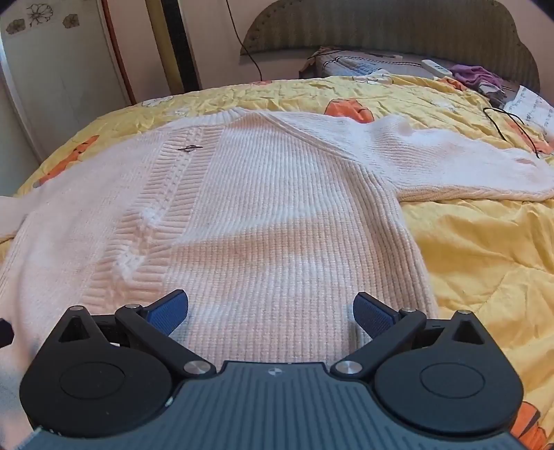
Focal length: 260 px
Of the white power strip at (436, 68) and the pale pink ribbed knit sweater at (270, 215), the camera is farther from the white power strip.
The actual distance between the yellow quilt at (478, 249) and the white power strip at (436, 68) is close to 39in.
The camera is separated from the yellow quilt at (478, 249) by 7in.
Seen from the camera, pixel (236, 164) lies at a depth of 11in.
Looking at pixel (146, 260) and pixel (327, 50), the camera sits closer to pixel (146, 260).
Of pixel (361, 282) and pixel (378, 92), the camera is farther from pixel (378, 92).
